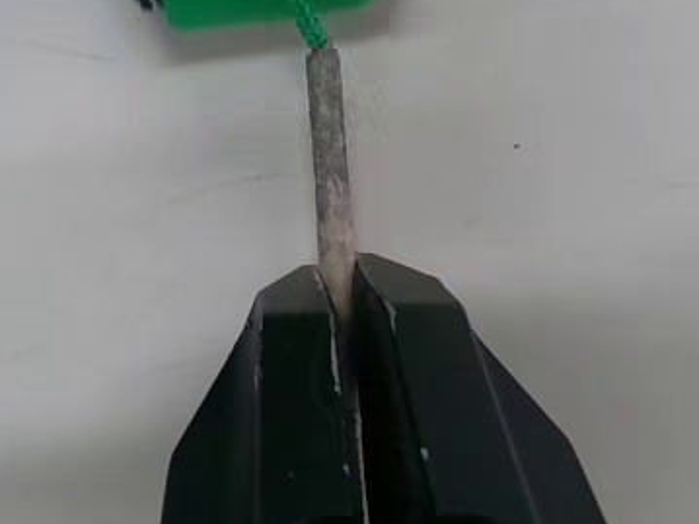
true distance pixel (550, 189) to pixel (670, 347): 0.025 meters.
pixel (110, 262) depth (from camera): 0.097 meters.
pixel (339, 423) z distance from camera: 0.066 meters.
